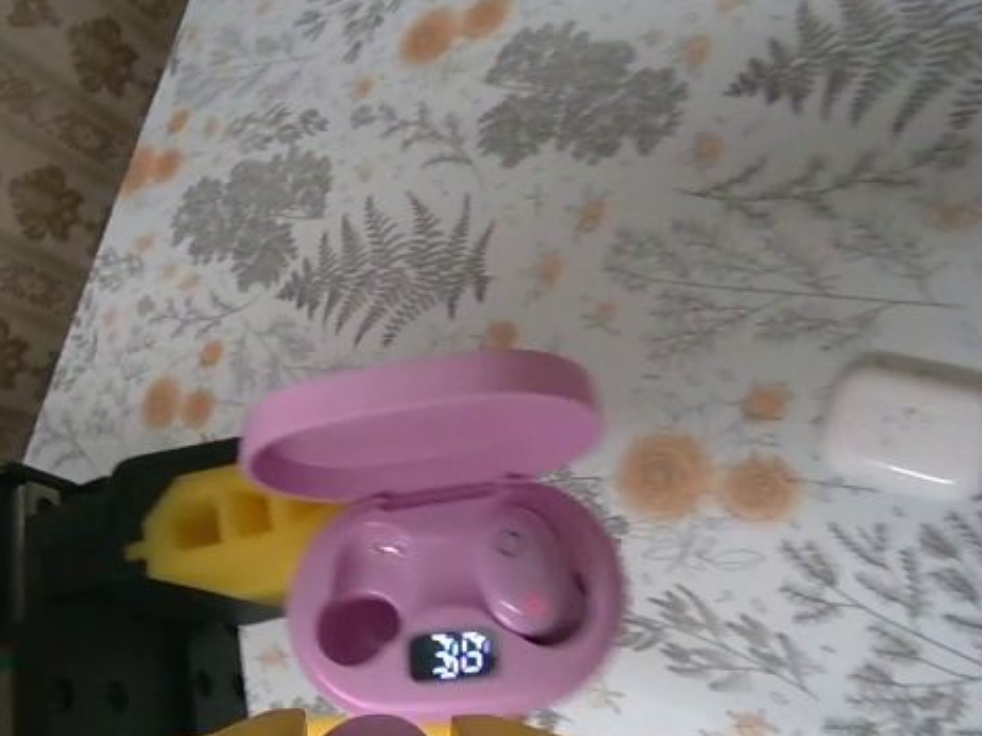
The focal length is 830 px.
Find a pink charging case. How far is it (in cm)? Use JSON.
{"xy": [431, 446], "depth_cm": 13.5}
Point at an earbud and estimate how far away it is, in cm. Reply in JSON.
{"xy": [533, 597], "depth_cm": 13.3}
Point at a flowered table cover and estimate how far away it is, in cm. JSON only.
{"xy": [713, 166], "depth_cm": 39.9}
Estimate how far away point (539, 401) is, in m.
0.12
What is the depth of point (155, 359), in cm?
61.0
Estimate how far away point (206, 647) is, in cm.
20.8
